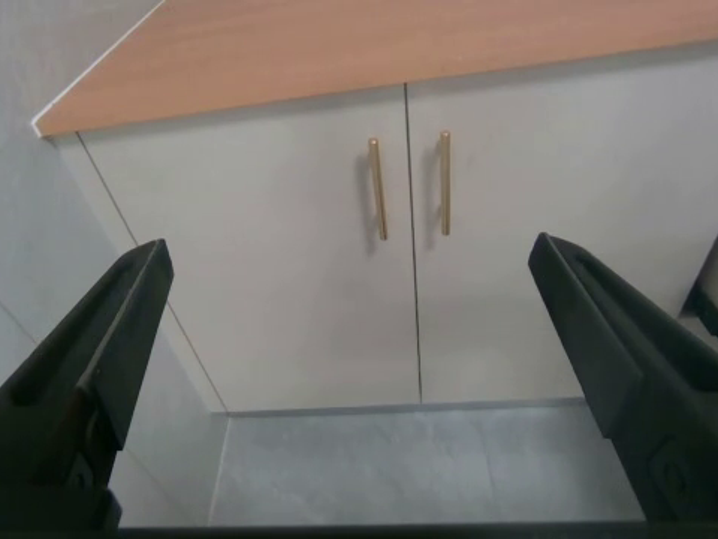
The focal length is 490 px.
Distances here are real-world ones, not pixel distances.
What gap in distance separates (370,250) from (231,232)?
0.656ft

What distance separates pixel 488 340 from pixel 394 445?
13.40 inches

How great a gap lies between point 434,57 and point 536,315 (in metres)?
0.442

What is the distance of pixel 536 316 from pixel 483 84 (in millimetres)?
413

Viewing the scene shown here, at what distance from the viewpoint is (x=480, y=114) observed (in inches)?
22.08

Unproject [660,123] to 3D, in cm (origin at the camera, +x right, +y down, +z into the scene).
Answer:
(34.4, -16.7, 57.7)

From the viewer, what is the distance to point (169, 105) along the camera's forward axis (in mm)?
532

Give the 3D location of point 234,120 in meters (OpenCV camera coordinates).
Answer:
(-0.147, -0.174, 0.551)

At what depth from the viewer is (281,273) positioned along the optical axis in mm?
722

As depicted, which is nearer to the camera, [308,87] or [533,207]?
[308,87]

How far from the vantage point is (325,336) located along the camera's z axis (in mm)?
825

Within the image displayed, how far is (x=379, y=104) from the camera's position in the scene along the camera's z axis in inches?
21.49

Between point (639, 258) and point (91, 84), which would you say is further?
point (639, 258)

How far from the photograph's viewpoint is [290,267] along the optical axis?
2.347 ft

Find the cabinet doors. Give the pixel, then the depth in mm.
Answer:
[440, 256], 711 mm

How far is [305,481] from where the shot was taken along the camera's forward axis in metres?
0.985

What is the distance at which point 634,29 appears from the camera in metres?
0.578

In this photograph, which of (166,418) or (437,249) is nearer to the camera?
(437,249)
